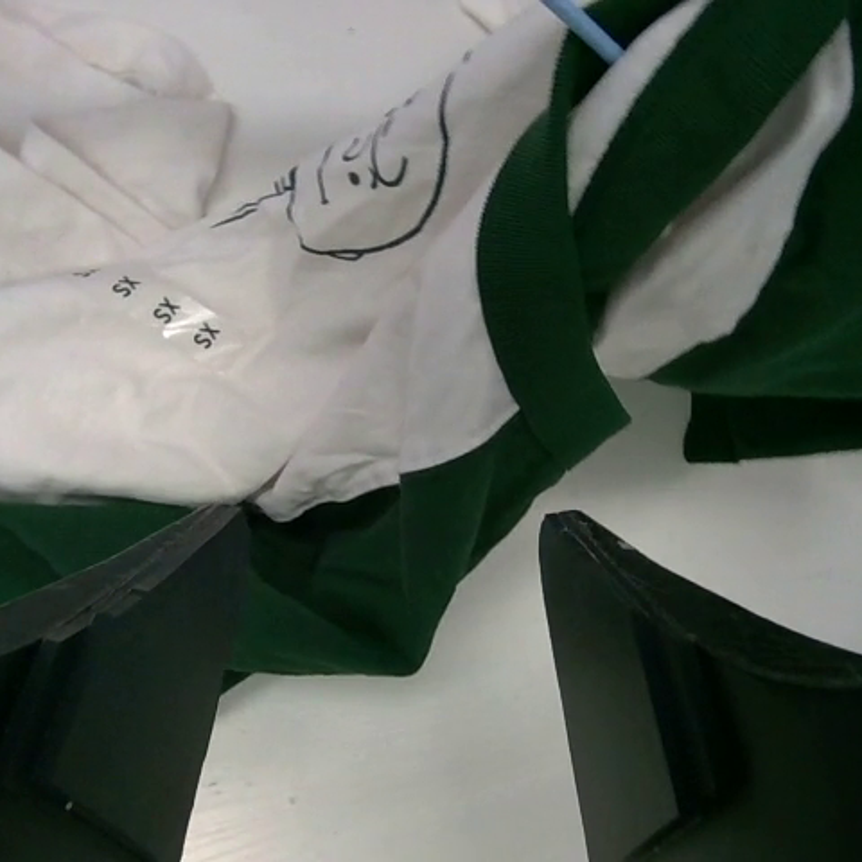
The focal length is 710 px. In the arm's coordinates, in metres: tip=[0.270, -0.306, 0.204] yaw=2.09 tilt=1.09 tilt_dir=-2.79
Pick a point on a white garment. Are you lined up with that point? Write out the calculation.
White garment: pixel (83, 360)
Spot straight below the gripper: (300, 543)
Gap right in the image: about -0.085 m
Gap up in the image: about 0.068 m
Image right, in the arm's axes = (cos(yaw), sin(yaw)) = (cos(2.09), sin(2.09)) = (-0.496, 0.868)
Image up, in the arm's axes = (-sin(yaw), cos(yaw)) = (-0.868, -0.496)
Move = gap right * image right + gap up * image up = -0.085 * (-0.496, 0.868) + 0.068 * (-0.868, -0.496) = (-0.017, -0.108) m
Target = tip + move = (0.270, -0.306) + (-0.017, -0.108) = (0.253, -0.414) m
Distance to move = sqrt((-0.017)^2 + (-0.108)^2) = 0.109 m
Lined up (within 0.02 m)? 0.109 >= 0.02, so no
